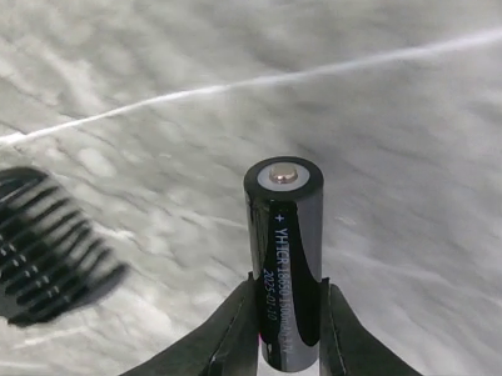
<question>Would a 3 centimetres slot accommodate the battery @ column 284, row 186 widthwise? True or false?</question>
<answer>True</answer>
